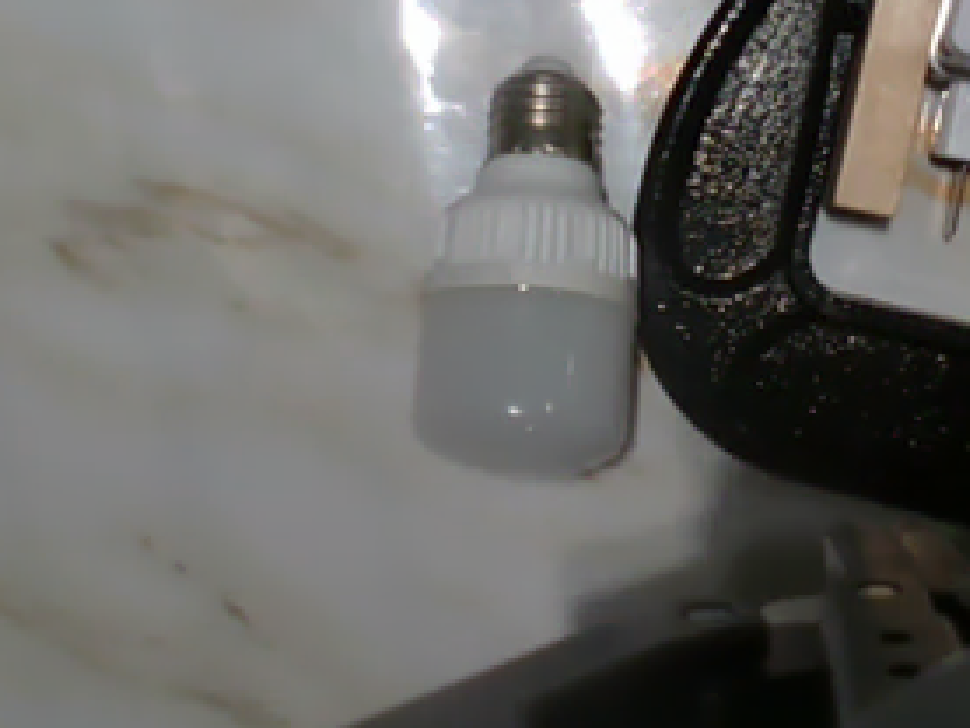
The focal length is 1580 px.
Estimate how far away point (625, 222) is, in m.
0.37
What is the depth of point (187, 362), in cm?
38.5
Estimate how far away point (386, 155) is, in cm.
38.4
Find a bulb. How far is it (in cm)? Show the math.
Location: (527, 379)
Opposite edges: (519, 470), (548, 61)
Apparent size = sqrt((548 - 519)^2 + (470 - 61)^2) = 410 px
True size ≈ 9.7 cm
Depth = focal length * true size / apparent size = 1580 * 9.7 / 410 = 37.4 cm
